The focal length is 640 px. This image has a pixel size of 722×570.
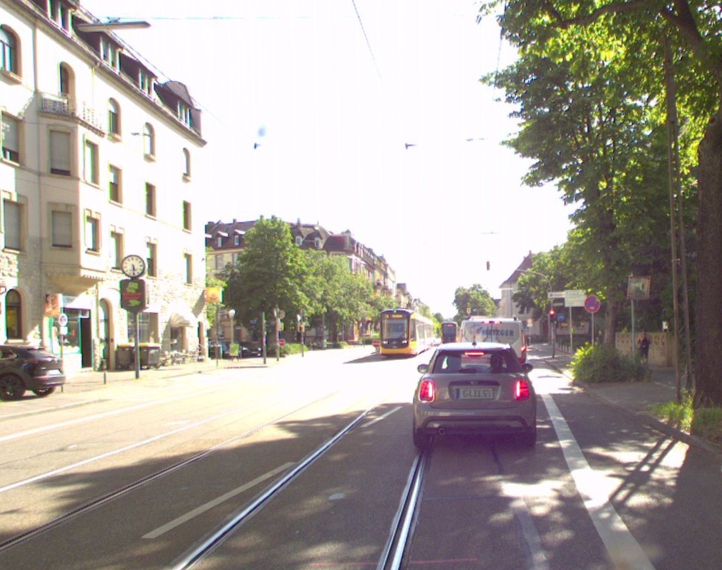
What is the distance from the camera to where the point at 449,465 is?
25.8ft

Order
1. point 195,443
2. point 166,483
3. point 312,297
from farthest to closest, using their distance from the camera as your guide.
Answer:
point 312,297 → point 195,443 → point 166,483

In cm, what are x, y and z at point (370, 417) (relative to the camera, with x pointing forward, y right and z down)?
(1210, 27, 250)

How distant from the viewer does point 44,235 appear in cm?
2988

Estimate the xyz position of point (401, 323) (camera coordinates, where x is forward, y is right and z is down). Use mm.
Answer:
(45792, 3240, 2811)

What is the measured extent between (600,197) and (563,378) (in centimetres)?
736

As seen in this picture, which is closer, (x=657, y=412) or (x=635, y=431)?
(x=635, y=431)

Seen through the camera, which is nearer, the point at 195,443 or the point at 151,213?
the point at 195,443

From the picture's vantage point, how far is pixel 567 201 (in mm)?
18234

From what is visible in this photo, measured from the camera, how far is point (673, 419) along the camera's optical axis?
387 inches

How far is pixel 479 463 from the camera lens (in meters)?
7.45

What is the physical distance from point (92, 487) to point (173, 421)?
6.07 metres

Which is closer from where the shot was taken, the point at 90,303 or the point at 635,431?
the point at 635,431

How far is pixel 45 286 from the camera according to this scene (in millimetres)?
29846

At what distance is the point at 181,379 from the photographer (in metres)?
30.3

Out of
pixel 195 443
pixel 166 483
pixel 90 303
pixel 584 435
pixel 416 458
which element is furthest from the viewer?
pixel 90 303

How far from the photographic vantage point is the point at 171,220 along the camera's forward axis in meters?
42.5

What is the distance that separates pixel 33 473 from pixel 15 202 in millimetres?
23047

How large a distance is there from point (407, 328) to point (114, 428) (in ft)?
110

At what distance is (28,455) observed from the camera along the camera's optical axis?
388 inches

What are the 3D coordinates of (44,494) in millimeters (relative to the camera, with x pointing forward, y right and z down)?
(7108, -3166, 2165)

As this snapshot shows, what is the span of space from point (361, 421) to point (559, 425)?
11.8 feet

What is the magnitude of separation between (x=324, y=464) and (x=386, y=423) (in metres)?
3.60
